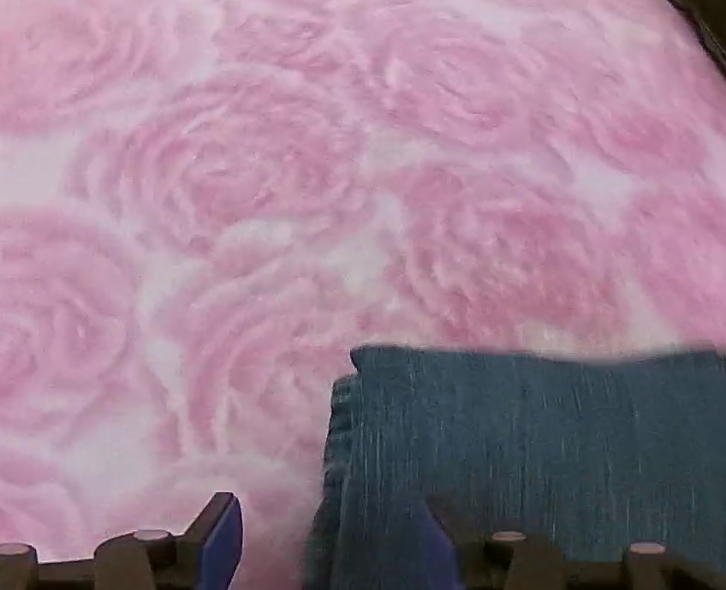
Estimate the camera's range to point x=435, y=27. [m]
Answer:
Around 0.395 meters.
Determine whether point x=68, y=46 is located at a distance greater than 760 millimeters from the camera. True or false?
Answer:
False.
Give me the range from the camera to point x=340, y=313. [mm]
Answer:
Around 310 millimeters.
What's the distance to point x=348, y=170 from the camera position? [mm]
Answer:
Somewhere near 345 millimeters.
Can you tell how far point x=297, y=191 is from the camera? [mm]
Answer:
Somewhere near 335 millimeters.
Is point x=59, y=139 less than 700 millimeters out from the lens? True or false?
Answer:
True.
